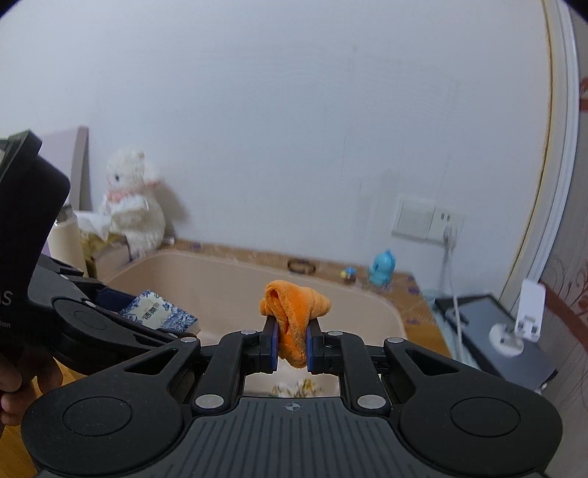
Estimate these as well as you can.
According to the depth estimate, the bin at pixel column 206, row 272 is 32.2 centimetres from the camera.
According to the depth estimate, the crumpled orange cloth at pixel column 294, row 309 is 12.5 centimetres from the camera.
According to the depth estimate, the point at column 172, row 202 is 60.1 centimetres from the camera.
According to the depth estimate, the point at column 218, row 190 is 58.1 centimetres from the camera.
